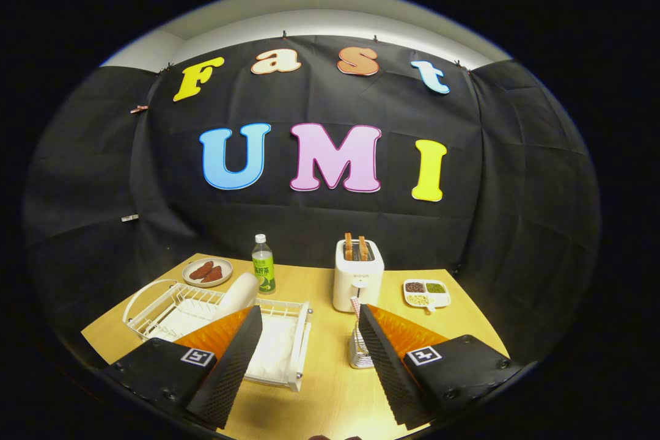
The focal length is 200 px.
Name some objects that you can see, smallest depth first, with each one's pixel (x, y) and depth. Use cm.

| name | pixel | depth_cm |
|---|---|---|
| white wire dish rack | [278, 358] | 33.0 |
| white toaster | [361, 279] | 46.0 |
| white divided plate | [436, 300] | 49.0 |
| green plastic bottle | [262, 255] | 55.8 |
| colorful letter cutout | [357, 150] | 71.7 |
| colorful letter cutout | [427, 189] | 75.3 |
| colorful letter cutout | [216, 173] | 75.6 |

